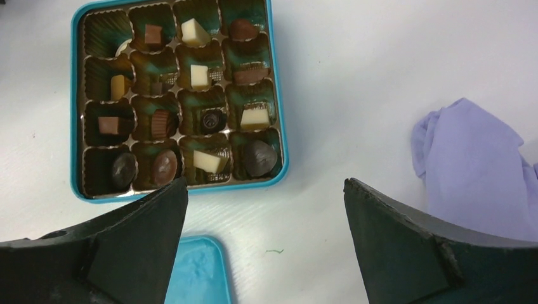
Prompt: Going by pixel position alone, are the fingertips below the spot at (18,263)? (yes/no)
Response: No

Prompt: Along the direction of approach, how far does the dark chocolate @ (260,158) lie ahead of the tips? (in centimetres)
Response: 6.7 cm

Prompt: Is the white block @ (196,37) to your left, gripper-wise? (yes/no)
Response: Yes

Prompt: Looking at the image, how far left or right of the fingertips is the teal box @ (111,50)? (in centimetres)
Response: 15.9 cm to the left

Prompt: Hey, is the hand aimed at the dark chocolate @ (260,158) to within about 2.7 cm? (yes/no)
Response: No

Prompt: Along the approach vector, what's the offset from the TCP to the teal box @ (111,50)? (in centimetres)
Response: 17.7 cm

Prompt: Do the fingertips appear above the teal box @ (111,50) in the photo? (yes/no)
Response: No

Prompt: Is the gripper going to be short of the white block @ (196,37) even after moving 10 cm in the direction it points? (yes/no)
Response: Yes

